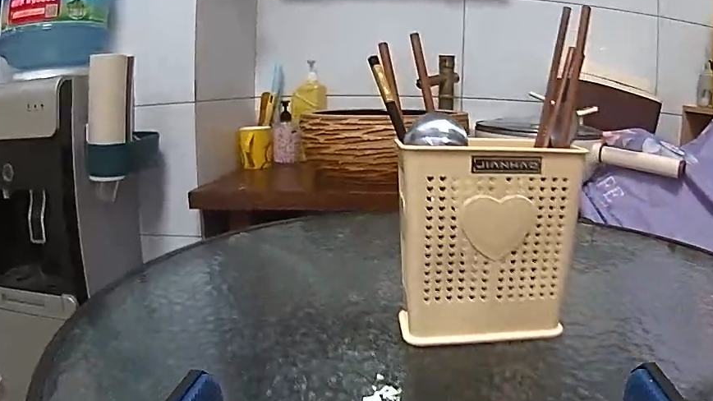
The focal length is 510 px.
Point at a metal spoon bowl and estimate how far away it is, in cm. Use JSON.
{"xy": [436, 131], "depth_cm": 36.0}
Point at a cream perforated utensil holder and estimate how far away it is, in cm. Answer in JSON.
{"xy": [481, 240], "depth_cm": 37.2}
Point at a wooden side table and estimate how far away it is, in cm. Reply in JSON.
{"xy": [262, 186], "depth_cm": 101.9}
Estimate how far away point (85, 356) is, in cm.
33.2
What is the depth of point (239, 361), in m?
0.357
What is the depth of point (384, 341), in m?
0.401
